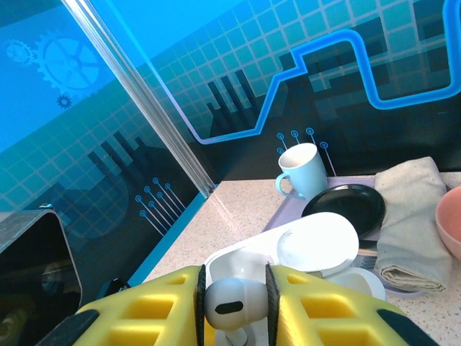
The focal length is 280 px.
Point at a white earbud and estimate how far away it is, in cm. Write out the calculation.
Position in the image: (235, 302)
Endpoints: (205, 311), (267, 311)
Size in pixels = 267 - 205 = 62 px
Actual size ≈ 1.8 cm
Distance from the camera = focal length · actual size / size in pixels = 280 · 1.8 / 62 = 8.1 cm
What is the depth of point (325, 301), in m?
0.070
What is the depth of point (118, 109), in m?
0.745
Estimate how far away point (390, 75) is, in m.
0.450
